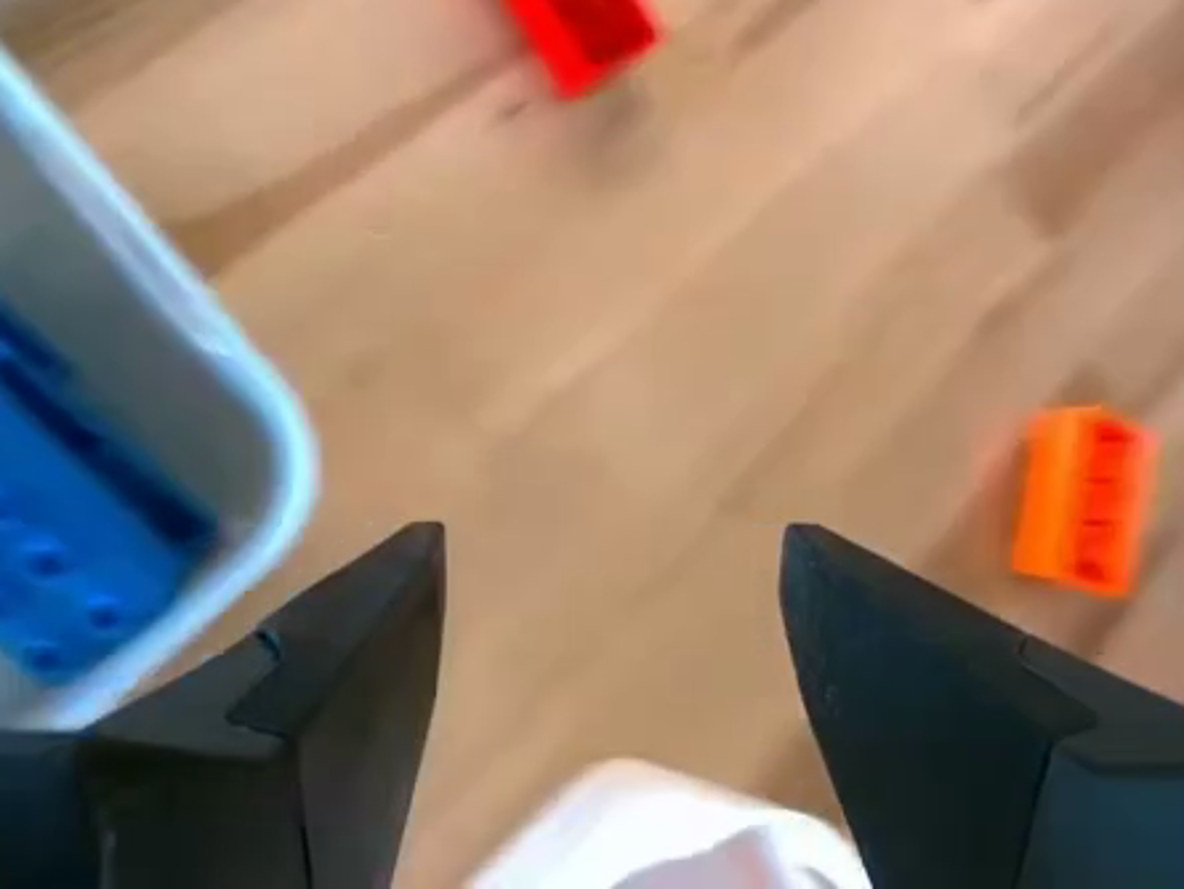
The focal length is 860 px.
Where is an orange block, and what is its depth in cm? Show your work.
Position in the image: (1089, 448)
Opposite edges: (1074, 586), (1097, 409)
Span in the image = √((1097 − 1074)² + (586 − 409)²) = 178 px
Physical span ≈ 6.6 cm
Depth = focal length × physical span ÷ span in the image = 860 × 6.6 ÷ 178 = 31.9 cm
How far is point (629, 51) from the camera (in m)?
0.27
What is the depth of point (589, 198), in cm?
28.4
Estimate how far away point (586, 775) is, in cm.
26.8
